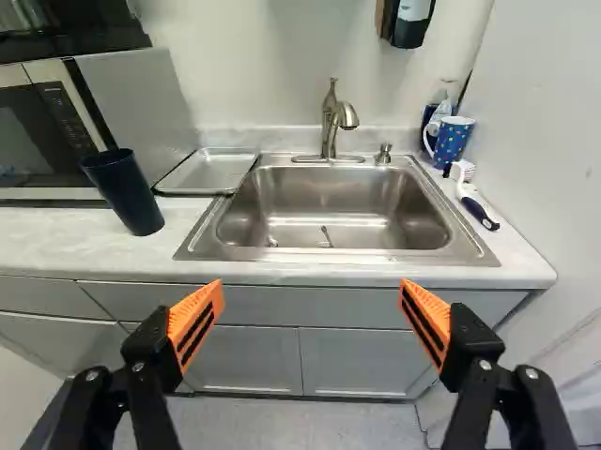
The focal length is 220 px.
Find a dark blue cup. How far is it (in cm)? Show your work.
Position in the image: (125, 192)
Opposite edges: (107, 201), (145, 182)
Size in the image = √((145 - 107)² + (201 - 182)²) = 42 px
Real size ≈ 7.7 cm
Distance = focal length × real size / size in the image = 220 × 7.7 / 42 = 40.3 cm
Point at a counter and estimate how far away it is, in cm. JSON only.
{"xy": [75, 231], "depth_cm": 51.0}
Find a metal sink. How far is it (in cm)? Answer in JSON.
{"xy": [333, 211], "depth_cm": 83.4}
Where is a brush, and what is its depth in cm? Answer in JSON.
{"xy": [477, 204], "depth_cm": 50.7}
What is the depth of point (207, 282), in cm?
43.1
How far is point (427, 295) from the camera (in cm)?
14.9
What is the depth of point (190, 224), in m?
0.511
